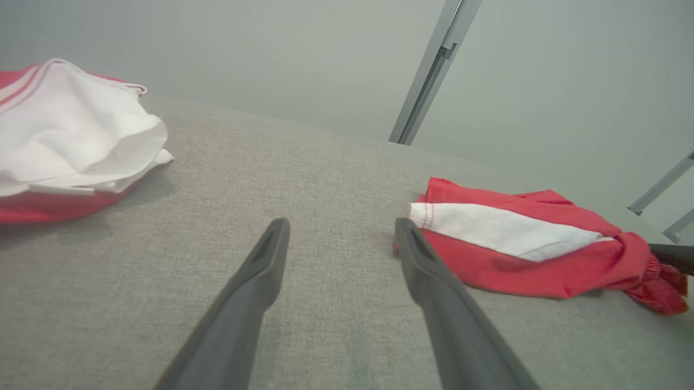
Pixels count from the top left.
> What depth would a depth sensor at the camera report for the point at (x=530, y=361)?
164 mm.
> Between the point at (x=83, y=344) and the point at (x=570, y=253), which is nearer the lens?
The point at (x=83, y=344).
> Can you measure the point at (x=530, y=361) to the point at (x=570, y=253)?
96 mm.
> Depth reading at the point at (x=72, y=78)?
170 mm.
